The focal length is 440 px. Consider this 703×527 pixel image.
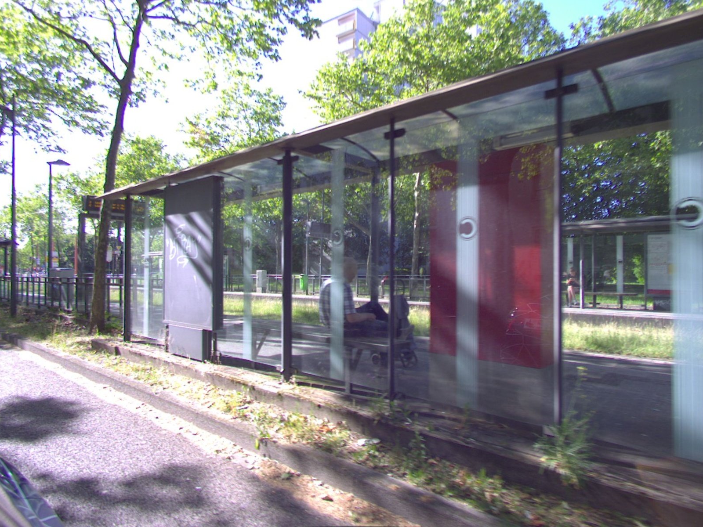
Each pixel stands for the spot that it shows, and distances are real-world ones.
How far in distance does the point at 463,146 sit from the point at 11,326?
12474 mm

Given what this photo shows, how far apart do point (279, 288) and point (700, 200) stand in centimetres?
332

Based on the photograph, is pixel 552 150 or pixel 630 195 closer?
pixel 552 150

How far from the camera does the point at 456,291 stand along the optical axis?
331 cm

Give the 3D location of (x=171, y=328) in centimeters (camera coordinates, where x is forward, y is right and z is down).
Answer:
(769, -314, 109)

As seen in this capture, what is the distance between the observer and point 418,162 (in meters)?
5.20

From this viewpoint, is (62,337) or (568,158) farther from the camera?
(62,337)

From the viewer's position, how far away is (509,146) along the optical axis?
10.1ft

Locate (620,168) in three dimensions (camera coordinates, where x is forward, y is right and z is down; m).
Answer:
(21.53, 13.39, -4.57)

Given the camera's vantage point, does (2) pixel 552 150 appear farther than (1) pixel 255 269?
No

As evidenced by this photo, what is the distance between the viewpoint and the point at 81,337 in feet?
27.8

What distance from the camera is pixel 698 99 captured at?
2.25 metres

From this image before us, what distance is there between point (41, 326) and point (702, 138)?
41.9 feet

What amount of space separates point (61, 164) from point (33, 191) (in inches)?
1698

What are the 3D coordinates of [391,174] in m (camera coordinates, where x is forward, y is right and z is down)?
(3.47, 0.32, -0.69)

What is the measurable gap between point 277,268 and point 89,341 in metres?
5.66

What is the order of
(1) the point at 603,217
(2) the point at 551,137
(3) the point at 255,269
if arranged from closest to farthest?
(2) the point at 551,137
(3) the point at 255,269
(1) the point at 603,217

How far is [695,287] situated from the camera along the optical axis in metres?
2.27

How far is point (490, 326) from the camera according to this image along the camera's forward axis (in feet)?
31.8

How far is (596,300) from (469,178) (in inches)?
496

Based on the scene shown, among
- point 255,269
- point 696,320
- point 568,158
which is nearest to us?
point 696,320

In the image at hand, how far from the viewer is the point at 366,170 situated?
18.7 feet

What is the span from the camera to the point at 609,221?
1213 inches
